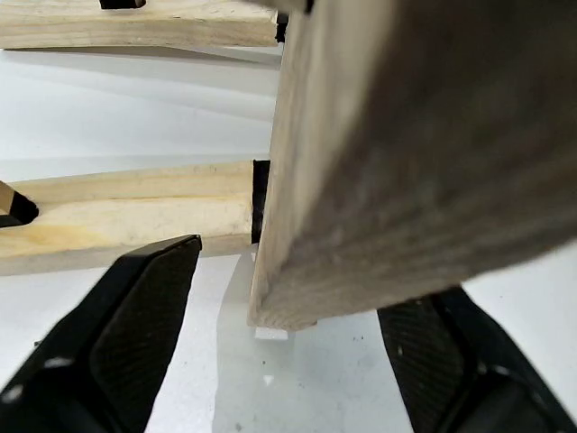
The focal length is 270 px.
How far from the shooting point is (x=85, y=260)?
0.392 feet

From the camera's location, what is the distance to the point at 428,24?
1.45 inches

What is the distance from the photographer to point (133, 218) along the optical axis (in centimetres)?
12.0

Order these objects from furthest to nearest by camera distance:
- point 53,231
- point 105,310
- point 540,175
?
point 53,231 > point 105,310 > point 540,175

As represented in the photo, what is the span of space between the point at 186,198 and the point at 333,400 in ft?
0.355

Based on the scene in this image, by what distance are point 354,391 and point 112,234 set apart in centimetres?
12.2

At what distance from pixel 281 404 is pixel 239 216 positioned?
0.082 m

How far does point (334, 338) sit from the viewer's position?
0.124 meters

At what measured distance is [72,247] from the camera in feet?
0.375

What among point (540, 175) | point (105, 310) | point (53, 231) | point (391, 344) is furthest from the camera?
point (53, 231)

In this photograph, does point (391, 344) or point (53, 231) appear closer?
point (391, 344)

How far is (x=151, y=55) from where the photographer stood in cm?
21.6

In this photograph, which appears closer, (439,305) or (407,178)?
(407,178)

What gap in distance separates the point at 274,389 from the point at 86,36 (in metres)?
0.279

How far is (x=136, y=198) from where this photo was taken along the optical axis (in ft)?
0.408

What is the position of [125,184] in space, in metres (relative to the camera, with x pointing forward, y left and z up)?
(0.127, 0.076, 0.022)

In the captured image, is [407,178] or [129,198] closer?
[407,178]

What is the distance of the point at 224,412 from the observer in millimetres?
110

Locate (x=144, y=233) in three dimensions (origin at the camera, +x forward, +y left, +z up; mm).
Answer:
(118, 62, -1)

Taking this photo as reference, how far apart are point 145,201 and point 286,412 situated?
0.109 metres

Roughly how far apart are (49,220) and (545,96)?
16.2 centimetres

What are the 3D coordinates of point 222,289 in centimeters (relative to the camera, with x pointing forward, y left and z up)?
(13.3, 3.3, -2.8)

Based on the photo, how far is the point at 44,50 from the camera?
0.216 meters
